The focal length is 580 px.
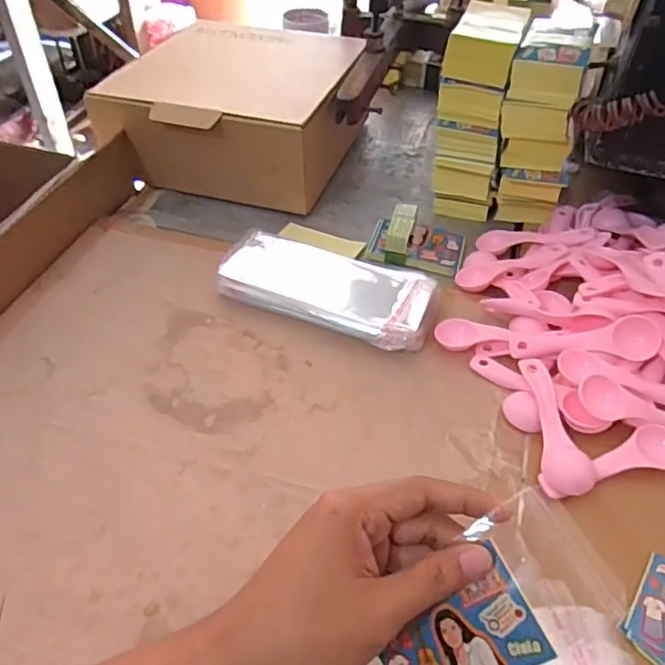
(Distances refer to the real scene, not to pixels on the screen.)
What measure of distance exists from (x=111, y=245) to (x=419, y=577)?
0.462m

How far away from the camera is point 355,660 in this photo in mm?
264

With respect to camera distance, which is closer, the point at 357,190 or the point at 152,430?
the point at 152,430

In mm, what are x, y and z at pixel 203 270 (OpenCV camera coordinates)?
(-127, -61, 571)

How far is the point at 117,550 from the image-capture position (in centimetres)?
37.7

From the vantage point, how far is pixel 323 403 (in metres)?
0.462

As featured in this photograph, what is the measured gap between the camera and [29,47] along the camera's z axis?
6.835 feet

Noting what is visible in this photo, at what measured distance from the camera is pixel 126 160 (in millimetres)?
664

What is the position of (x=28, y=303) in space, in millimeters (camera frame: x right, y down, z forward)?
(-282, -27, 535)

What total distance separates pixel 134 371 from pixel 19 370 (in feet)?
0.310

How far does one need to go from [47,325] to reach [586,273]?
48.8 cm

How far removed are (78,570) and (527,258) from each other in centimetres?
47.0

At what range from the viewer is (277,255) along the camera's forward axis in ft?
1.800

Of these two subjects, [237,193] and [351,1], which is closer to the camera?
[237,193]

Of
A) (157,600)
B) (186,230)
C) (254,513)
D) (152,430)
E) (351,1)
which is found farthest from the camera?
(351,1)

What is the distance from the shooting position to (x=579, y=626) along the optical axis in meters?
0.345

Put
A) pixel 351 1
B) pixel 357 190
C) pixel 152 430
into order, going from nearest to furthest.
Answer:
1. pixel 152 430
2. pixel 357 190
3. pixel 351 1

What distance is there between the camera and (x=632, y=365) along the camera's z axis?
1.520 ft

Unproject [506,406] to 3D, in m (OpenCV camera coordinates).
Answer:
(0.137, 0.058, 0.454)

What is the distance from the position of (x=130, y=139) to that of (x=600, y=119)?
0.476 meters

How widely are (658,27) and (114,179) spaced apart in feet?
1.778

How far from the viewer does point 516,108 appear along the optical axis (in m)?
0.549

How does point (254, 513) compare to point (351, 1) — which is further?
point (351, 1)
